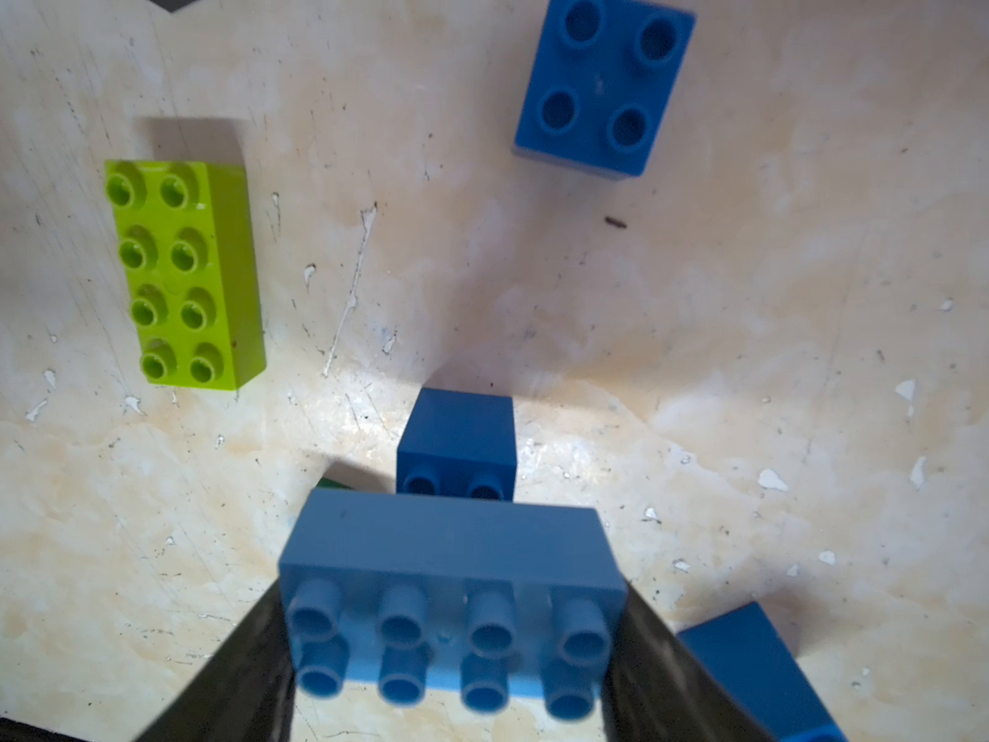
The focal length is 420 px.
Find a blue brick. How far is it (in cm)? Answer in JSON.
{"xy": [612, 44], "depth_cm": 9.2}
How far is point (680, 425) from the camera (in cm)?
13.6
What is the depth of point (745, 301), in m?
0.122
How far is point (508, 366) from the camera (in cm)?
13.8
